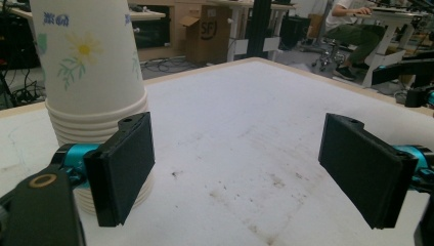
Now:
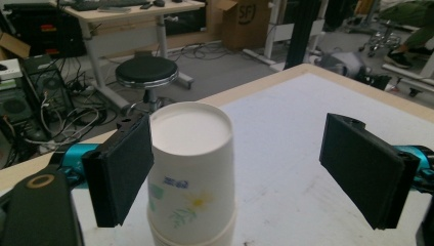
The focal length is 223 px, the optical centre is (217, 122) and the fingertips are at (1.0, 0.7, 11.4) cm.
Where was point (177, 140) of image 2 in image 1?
out of view
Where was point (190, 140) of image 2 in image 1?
out of view
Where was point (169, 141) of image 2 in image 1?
out of view
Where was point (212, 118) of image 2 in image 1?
out of view
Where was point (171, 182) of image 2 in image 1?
[51, 20]
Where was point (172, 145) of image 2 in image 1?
out of view
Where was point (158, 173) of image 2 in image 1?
[35, 12]
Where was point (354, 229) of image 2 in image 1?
[282, 159]
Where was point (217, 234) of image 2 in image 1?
[120, 107]
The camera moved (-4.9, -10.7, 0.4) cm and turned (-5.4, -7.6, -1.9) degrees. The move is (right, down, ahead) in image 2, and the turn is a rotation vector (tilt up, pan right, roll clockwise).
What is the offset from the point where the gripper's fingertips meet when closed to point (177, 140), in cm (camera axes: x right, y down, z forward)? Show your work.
In image 1: out of view, so can't triangulate
Depth ≈ 12.4 cm
Right of the camera = (x - centre x) * depth / focal length = (177 - 217) * 12.4 / 223 = -2.2 cm
Down from the camera = (y - centre y) * depth / focal length = (140 - 122) * 12.4 / 223 = 1.0 cm
From the fingertips = (right, down, depth) - fingertips = (-2.2, 1.0, 12.4) - (1.0, 0.7, 11.4) = (-3.2, 0.3, 1.0) cm
If I closed now, would that point be between the fingertips? maybe
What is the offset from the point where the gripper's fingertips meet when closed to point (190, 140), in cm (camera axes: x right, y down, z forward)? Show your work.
In image 1: out of view, so can't triangulate
Depth ≈ 12.4 cm
Right of the camera = (x - centre x) * depth / focal length = (190 - 217) * 12.4 / 223 = -1.5 cm
Down from the camera = (y - centre y) * depth / focal length = (140 - 122) * 12.4 / 223 = 1.0 cm
From the fingertips = (right, down, depth) - fingertips = (-1.5, 1.0, 12.4) - (1.0, 0.7, 11.4) = (-2.5, 0.3, 1.0) cm
If I closed now, would that point be between the fingertips? maybe
